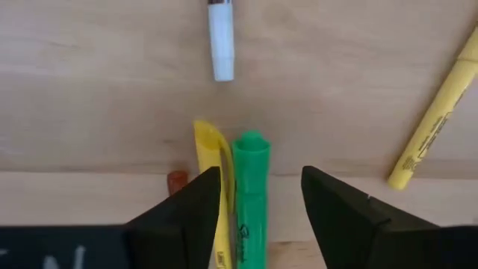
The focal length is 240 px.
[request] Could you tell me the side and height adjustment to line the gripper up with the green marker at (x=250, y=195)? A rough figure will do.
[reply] 5 mm to the left, then 14 mm down
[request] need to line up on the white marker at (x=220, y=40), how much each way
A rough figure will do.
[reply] 19 mm to the left, then 59 mm up
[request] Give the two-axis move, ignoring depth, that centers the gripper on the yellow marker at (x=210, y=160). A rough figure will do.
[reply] 25 mm to the left, then 5 mm up
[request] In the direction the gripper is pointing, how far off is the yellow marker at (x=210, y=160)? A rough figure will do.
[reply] 9 mm
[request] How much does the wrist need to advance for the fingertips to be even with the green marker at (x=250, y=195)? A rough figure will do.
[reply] 8 mm
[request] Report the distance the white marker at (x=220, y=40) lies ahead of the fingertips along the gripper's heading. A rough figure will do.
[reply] 16 mm
